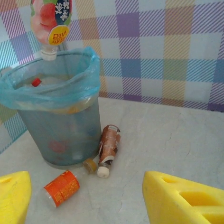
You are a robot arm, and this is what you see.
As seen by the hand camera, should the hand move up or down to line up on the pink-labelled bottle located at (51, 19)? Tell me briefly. In the picture, up.
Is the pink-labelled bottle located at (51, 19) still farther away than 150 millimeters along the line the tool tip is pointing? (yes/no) yes
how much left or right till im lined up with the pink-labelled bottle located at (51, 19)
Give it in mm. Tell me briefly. Should be 54 millimeters to the left.
